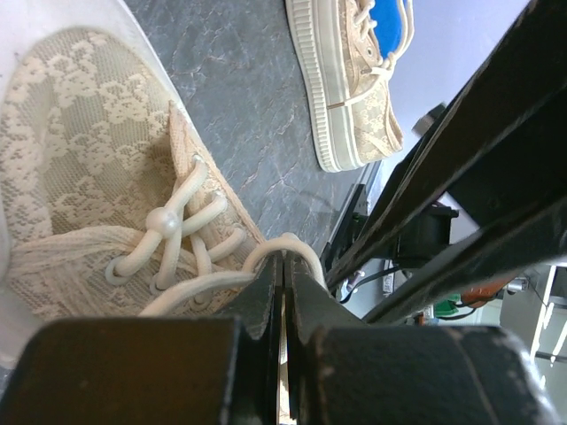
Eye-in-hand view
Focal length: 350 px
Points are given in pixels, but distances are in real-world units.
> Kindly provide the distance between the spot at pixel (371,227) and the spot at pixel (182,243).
6.8 cm
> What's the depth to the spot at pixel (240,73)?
23.8 cm
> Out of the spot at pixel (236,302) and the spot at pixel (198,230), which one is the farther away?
the spot at pixel (198,230)
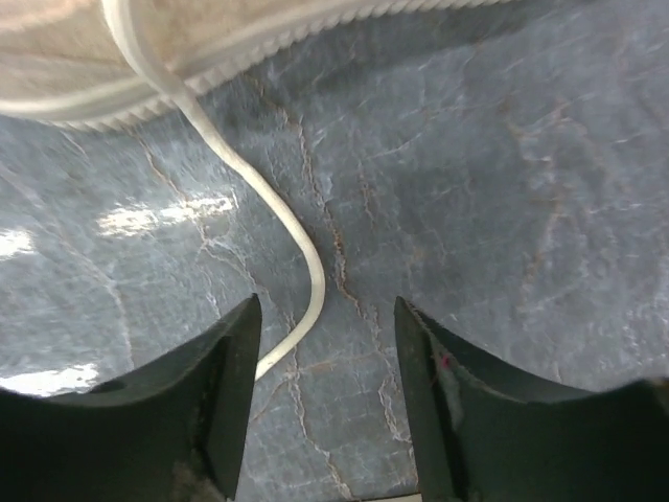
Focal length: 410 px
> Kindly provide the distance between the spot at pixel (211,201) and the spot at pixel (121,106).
4.8 cm
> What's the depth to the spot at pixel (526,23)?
13.7 cm
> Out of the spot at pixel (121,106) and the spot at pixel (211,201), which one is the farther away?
the spot at pixel (211,201)
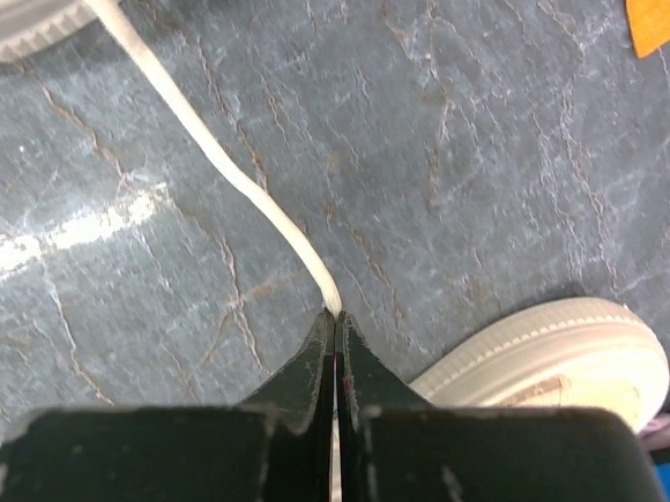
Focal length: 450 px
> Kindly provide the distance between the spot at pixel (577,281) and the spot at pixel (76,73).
26.1 cm
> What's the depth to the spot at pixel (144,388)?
20.7 cm
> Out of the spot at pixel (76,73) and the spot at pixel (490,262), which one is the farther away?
the spot at pixel (490,262)
